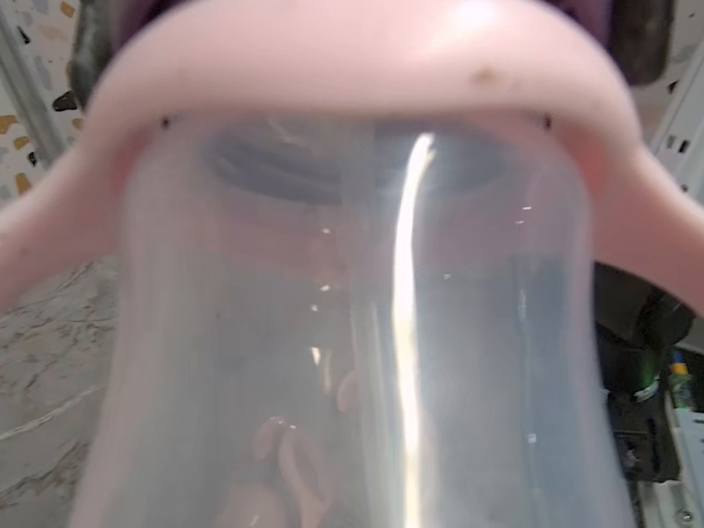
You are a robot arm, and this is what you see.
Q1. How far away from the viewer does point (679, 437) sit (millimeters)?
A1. About 482mm.

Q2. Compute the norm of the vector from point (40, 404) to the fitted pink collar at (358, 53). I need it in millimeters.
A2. About 641mm.

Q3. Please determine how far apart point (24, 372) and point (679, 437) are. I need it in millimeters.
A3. About 678mm.

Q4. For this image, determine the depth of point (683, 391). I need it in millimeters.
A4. About 520mm.

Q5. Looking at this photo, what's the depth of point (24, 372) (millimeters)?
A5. About 612mm.

